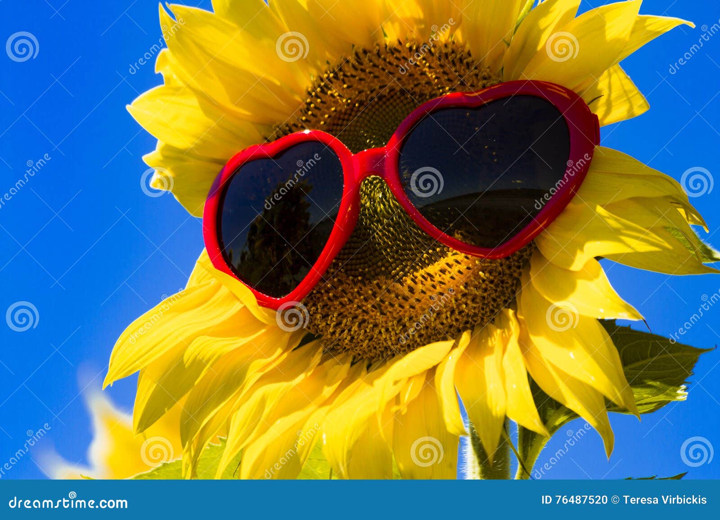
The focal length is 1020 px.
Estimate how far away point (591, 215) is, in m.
0.333
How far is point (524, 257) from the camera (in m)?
0.363
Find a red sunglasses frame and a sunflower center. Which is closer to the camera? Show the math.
Red sunglasses frame: at (390, 175), depth ≈ 37.6 cm
Sunflower center: at (384, 238), depth ≈ 41.5 cm
Comparison: 37.6 < 41.5
Answer: red sunglasses frame
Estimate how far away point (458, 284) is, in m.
0.377
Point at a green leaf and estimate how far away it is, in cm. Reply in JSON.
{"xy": [644, 377], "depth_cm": 34.3}
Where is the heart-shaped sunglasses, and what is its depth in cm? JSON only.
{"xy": [428, 172], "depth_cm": 36.8}
